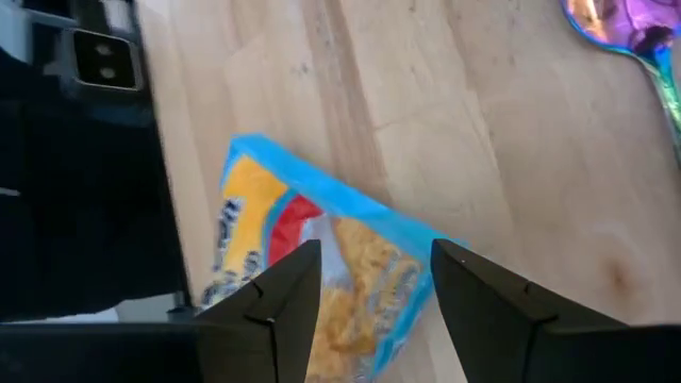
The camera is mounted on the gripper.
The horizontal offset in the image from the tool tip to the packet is 3.3 centimetres to the left.
